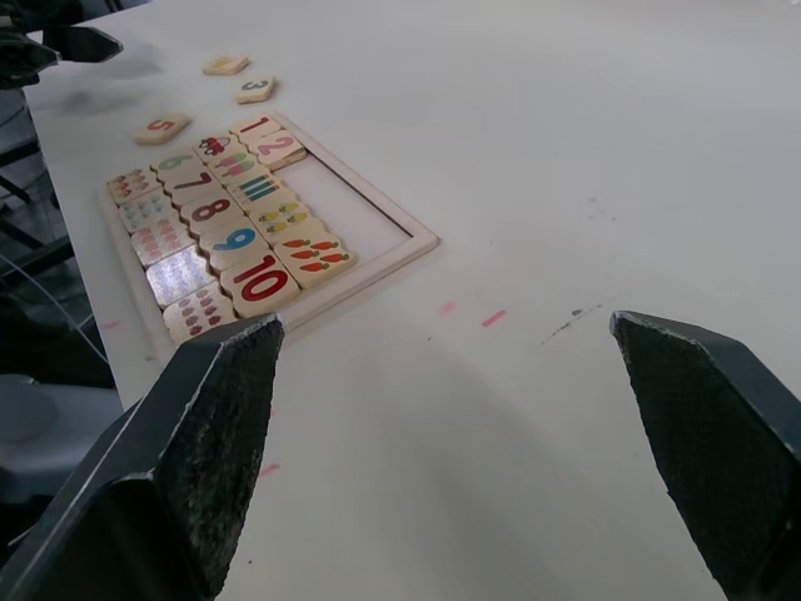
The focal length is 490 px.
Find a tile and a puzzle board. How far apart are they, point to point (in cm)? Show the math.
Tile: at (259, 287), depth: about 21.6 cm
Puzzle board: at (288, 237), depth: about 23.8 cm
Gap in the image plane: about 2.6 cm
Depth gap = 23.8 - 21.6 = 2.2 cm
Distance = sqrt(gap in the image plane^2 + depth gap^2) = sqrt(2.6^2 + 2.2^2) = 3.4 cm
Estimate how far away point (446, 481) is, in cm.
14.9
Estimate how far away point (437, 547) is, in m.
0.137
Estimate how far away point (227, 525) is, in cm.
7.0
